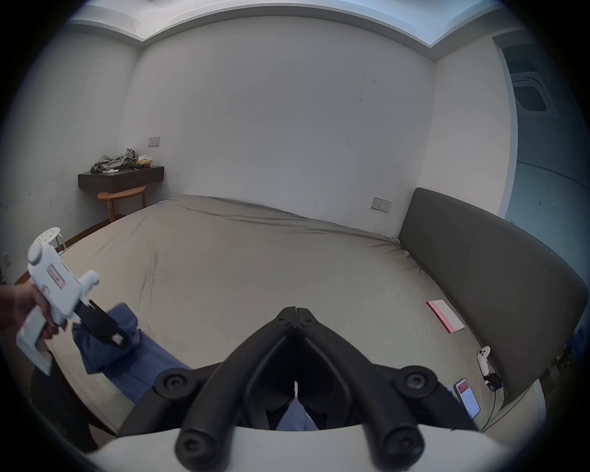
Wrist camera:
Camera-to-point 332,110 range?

Roughly 1.067 m

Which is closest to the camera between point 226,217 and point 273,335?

Point 273,335

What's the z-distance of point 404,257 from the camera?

Roughly 1.065 m

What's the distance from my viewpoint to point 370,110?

Roughly 1.032 m

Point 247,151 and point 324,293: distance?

Roughly 1.170 m

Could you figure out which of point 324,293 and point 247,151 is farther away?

Point 247,151

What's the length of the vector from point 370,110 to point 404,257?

Roughly 1.136 m

